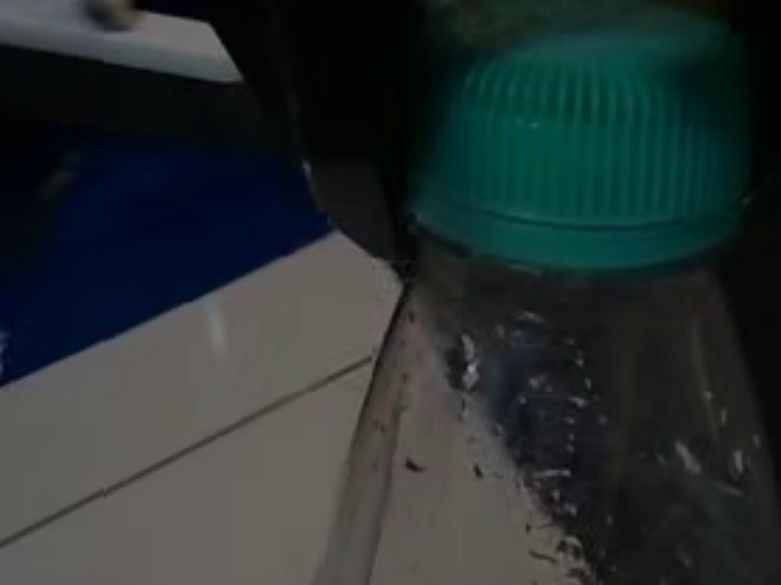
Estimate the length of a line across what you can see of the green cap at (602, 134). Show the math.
Actual size ~ 2.6 cm
Edge pixels: (422, 117), (751, 149)
Size in pixels = sqrt((751 - 422)**2 + (149 - 117)**2) = 331 px
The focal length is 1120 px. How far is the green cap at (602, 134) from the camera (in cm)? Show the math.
Depth = focal length * actual size / size in pixels = 1120 * 2.6 / 331 = 8.8 cm
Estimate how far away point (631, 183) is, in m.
0.082
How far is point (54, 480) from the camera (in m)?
0.665
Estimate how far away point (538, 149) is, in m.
0.081
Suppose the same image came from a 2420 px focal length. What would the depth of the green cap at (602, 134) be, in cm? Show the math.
Depth = focal length * actual size / size in pixels = 2420 * 2.6 / 331 = 19.0 cm
